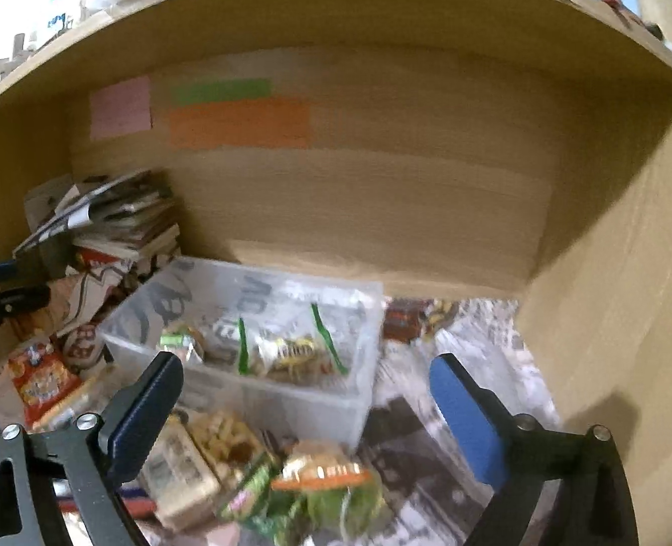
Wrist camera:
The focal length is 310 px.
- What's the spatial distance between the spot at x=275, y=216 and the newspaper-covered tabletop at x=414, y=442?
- 31.9 cm.
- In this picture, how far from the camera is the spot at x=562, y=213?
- 29.1 cm.
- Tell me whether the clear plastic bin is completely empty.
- No, it holds some packets.
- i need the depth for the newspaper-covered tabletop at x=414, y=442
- 24.3 cm.
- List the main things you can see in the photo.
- Plastic bin, snack packets, stacked papers, sticky notes, newspaper, gripper fingers
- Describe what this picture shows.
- A two-fingered gripper faces a wooden compartment lined with newspaper, where a clear plastic bin holds a few packets, with more packaged items in front of it and a pile of papers to the left.
